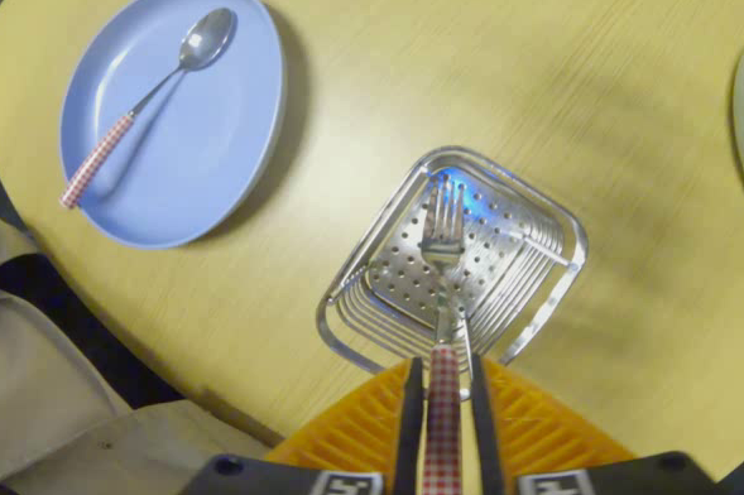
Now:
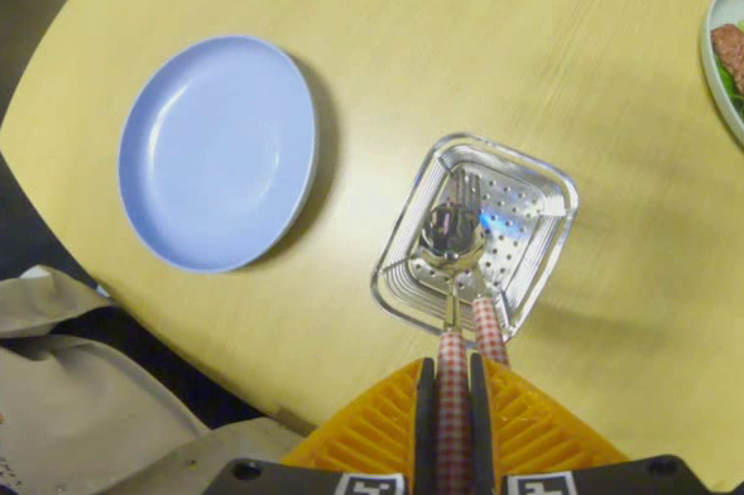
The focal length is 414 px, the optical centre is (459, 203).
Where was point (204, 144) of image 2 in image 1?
[159, 98]
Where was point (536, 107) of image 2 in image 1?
[541, 112]
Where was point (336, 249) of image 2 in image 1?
[286, 238]
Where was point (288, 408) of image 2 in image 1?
[217, 393]
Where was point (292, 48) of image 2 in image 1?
[275, 1]
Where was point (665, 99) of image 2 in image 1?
[683, 127]
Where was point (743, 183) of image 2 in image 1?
[742, 234]
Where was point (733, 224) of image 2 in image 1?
[721, 272]
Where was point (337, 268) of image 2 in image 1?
[285, 258]
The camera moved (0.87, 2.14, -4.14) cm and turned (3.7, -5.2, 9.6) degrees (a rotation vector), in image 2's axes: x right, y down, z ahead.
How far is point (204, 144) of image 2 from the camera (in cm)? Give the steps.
Same point in image 1: (159, 98)
Lens distortion: too large to triangulate
Depth ≈ 31.0 cm
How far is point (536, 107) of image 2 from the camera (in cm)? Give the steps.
Same point in image 1: (541, 112)
Lens distortion: too large to triangulate
Depth ≈ 30.3 cm
